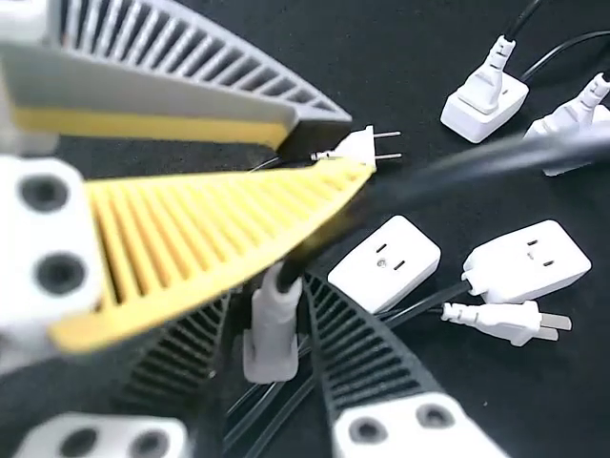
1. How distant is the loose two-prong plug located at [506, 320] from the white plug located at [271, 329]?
Roughly 12.6 cm
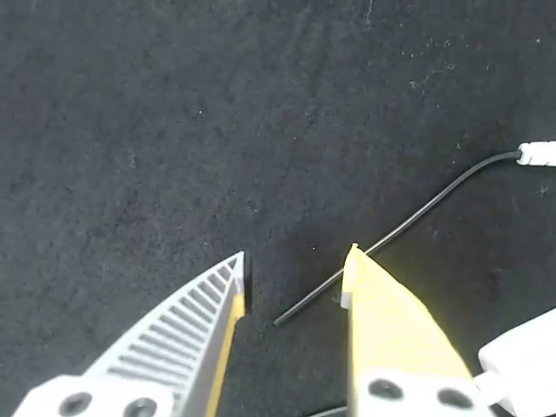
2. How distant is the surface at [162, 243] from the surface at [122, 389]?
Roughly 9.4 cm
